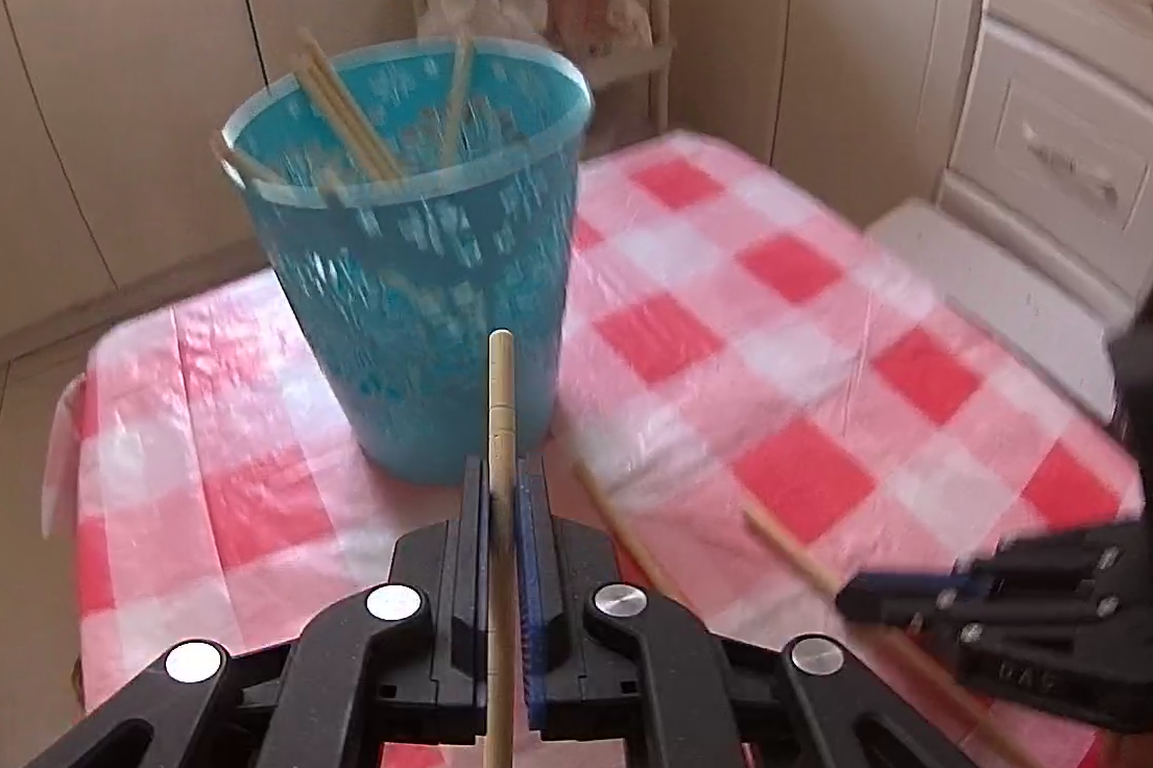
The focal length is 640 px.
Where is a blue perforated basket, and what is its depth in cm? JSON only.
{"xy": [400, 281], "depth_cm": 19.1}
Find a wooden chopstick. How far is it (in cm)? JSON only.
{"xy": [887, 639], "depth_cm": 19.5}
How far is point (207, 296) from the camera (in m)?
0.393
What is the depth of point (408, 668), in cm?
6.8
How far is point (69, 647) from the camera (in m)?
0.596
